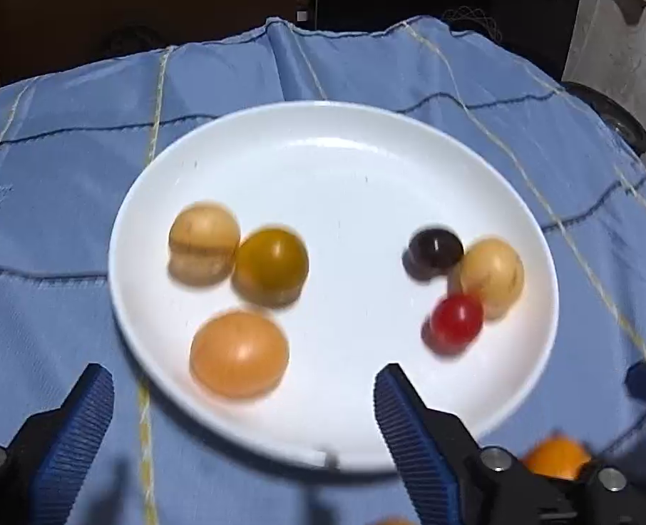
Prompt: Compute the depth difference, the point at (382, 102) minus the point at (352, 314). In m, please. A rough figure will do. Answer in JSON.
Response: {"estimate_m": 0.16}

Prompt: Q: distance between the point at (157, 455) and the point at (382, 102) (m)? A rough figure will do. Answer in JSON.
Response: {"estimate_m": 0.35}

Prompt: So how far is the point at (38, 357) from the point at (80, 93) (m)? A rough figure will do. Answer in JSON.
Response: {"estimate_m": 0.28}

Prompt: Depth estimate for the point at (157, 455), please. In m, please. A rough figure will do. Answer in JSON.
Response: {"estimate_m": 0.18}

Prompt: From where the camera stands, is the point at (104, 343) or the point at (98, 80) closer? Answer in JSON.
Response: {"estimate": "point at (104, 343)"}

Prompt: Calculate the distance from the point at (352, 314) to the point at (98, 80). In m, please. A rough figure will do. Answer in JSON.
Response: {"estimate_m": 0.35}

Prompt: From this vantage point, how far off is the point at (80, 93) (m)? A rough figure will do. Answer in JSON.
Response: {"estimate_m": 0.36}

